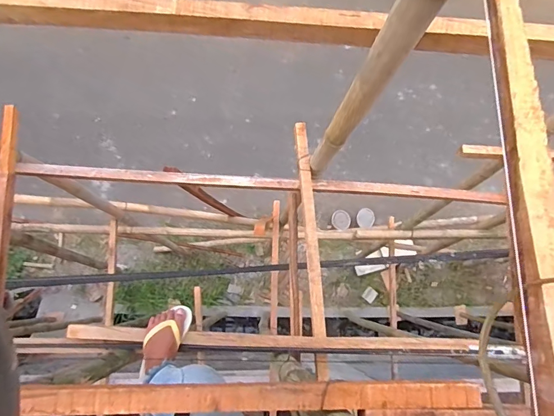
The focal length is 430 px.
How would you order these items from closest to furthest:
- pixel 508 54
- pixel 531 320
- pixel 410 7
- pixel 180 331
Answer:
pixel 531 320 → pixel 508 54 → pixel 410 7 → pixel 180 331

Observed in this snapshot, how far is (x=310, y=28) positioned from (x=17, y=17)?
0.579 m

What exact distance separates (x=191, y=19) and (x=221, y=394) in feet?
2.173

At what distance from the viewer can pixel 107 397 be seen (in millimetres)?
626

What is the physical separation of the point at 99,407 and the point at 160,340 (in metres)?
0.733

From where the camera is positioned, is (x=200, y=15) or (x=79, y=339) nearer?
(x=200, y=15)

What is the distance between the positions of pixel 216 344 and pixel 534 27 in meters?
1.175

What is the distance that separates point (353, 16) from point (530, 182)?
515 mm

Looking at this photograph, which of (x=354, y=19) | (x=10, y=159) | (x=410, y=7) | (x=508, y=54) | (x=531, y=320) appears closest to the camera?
(x=531, y=320)

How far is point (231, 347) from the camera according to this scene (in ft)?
4.493

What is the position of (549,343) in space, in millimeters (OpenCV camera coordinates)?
(249, 124, 389)

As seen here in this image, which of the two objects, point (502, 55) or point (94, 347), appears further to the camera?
point (94, 347)

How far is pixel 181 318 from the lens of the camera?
1382 mm

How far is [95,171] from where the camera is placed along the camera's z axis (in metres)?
1.824

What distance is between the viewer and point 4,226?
1.648 metres

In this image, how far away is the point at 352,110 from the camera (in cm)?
100.6

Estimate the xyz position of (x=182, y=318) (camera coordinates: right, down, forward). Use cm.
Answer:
(-30.6, 35.9, 138.3)

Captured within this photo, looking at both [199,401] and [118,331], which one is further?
[118,331]

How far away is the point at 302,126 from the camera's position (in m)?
1.689

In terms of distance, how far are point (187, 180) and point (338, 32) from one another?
1.121 meters

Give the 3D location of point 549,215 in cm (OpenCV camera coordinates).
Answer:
(26.7, 0.7, 41.6)

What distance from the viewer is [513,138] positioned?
1.451 feet

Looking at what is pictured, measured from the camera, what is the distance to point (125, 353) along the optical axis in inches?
56.80
